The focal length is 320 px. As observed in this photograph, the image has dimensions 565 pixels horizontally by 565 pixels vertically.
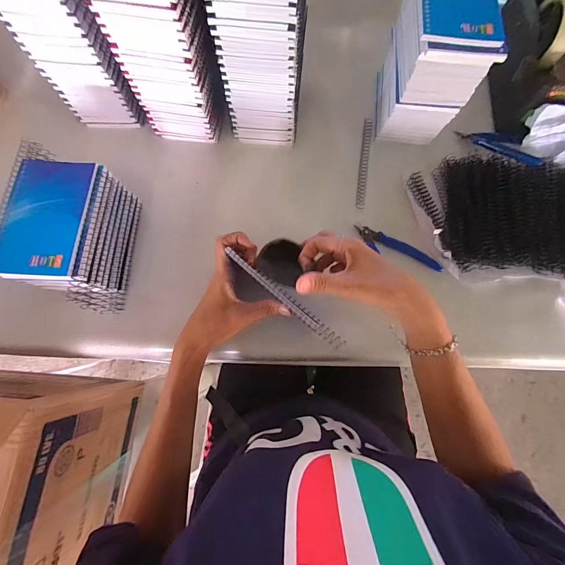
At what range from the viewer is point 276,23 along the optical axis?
302 mm

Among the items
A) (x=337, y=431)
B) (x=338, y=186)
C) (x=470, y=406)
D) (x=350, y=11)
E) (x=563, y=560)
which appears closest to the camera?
(x=563, y=560)

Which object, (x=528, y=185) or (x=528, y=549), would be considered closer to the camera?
(x=528, y=549)

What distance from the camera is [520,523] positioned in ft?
0.811

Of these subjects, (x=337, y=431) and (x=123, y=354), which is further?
(x=123, y=354)

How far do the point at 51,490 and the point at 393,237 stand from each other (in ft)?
1.691

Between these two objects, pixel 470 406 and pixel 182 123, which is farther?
pixel 182 123

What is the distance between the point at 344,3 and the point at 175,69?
38.3 centimetres

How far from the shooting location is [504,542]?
0.731ft

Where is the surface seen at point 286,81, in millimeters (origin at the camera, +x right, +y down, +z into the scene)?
(5, -242, 366)

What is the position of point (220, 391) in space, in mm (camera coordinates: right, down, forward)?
(-107, 187, 587)

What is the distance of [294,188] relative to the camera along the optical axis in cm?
46.8

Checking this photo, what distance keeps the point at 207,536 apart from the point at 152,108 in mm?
465

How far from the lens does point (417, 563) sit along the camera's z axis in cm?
20.9

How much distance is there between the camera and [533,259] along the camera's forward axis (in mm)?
413

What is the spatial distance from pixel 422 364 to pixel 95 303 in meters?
0.363

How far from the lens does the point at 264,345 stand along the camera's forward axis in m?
0.418

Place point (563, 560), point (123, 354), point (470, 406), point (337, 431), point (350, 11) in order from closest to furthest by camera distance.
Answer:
point (563, 560) < point (470, 406) < point (337, 431) < point (123, 354) < point (350, 11)

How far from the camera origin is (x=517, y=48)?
0.428m

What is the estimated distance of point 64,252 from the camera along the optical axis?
13.18 inches

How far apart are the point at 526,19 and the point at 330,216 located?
38.9 centimetres

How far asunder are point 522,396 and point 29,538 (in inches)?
53.84

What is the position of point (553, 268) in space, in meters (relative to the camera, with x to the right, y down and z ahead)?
(0.361, -0.021, 0.416)
